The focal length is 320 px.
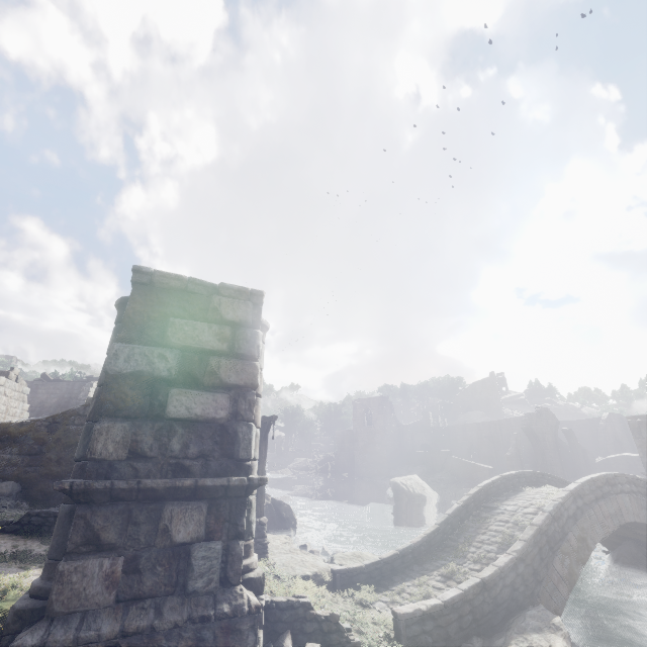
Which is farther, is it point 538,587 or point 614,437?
point 614,437

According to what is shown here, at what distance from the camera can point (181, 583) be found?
4.88m

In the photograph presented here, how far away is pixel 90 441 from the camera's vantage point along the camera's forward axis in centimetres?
505

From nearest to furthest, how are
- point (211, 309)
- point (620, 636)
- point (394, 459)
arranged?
point (211, 309)
point (620, 636)
point (394, 459)

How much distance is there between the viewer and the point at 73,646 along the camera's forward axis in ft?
13.4

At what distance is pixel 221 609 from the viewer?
4824 mm

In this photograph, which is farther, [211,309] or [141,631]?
[211,309]

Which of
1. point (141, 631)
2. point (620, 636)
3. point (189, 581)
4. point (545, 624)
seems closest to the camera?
point (141, 631)

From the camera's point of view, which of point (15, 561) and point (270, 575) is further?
point (270, 575)

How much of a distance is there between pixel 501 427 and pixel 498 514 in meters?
36.3

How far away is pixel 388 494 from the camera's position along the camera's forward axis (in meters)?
36.1

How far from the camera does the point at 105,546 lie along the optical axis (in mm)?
4695

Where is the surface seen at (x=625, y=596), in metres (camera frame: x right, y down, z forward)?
(12.80, 11.60, 13.72)

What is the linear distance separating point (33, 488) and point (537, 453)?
39167 millimetres

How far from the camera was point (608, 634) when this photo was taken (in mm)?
10625

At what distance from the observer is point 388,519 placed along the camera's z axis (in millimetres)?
29375

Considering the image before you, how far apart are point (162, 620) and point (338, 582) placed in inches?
327

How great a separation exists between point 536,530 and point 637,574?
855 cm

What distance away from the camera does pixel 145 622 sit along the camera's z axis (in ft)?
14.6

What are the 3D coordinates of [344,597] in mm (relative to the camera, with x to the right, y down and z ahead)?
(645, 8537, 10062)

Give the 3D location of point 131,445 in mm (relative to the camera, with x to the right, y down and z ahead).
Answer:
(-3114, 1980, 5258)

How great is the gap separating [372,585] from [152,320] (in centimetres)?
1116

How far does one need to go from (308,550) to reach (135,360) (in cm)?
1452
